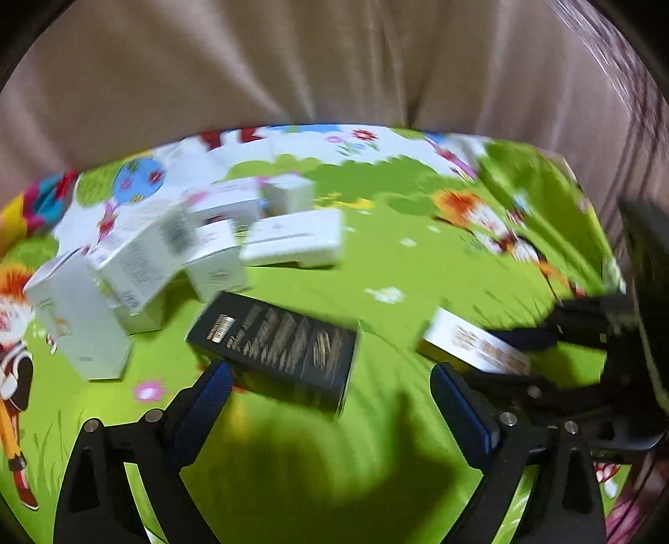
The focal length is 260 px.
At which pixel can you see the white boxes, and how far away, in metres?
(138, 260), 0.115 metres

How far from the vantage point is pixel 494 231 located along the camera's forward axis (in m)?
0.266

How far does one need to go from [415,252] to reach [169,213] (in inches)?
7.94

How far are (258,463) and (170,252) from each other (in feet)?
0.430

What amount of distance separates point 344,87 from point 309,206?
10.92 inches

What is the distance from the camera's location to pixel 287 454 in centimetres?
11.2

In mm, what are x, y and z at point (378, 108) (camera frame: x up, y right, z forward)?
(342, 91, 396)

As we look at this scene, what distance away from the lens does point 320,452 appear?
0.372ft

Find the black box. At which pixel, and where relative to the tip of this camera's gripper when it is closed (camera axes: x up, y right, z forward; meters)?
(278, 350), offset (0.006, -0.024, -0.013)

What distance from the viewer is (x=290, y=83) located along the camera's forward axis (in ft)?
1.027

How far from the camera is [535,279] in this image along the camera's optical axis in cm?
21.0

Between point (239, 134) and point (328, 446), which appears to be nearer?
point (328, 446)

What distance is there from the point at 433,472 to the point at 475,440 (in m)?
0.062

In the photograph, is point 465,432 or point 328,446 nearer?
point 465,432

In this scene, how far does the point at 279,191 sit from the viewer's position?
236 millimetres

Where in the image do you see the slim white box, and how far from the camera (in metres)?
[473,345], 0.144 metres

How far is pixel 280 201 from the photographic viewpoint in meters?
0.242

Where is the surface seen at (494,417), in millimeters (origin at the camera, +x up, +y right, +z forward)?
(-43, 56, 66)

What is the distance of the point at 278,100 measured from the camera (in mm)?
333

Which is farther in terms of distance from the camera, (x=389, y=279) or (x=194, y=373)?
(x=389, y=279)
